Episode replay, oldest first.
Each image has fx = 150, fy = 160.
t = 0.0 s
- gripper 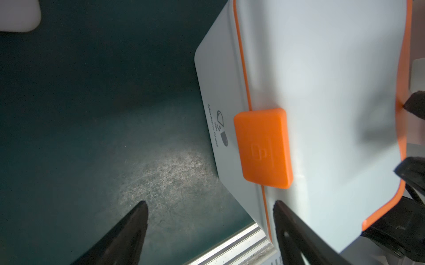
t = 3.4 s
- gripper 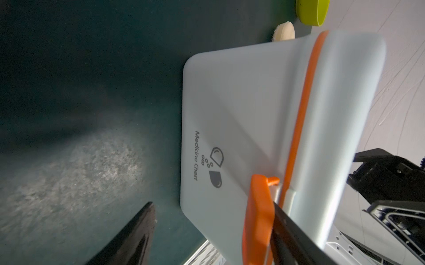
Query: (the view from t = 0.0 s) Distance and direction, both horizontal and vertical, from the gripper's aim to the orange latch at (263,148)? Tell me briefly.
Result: You'd go 0.035 m right and 0.032 m up.
